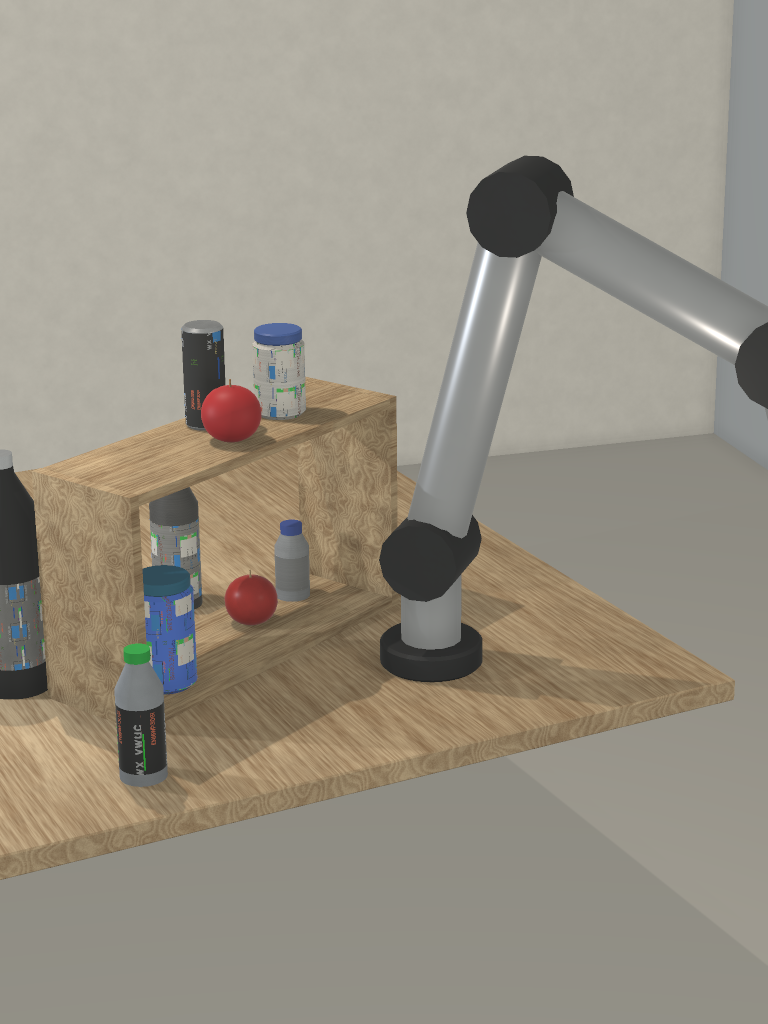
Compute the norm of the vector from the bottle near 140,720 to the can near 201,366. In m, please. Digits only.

0.50

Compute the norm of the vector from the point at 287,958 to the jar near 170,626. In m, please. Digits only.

1.31

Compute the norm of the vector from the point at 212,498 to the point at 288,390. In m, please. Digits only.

0.67

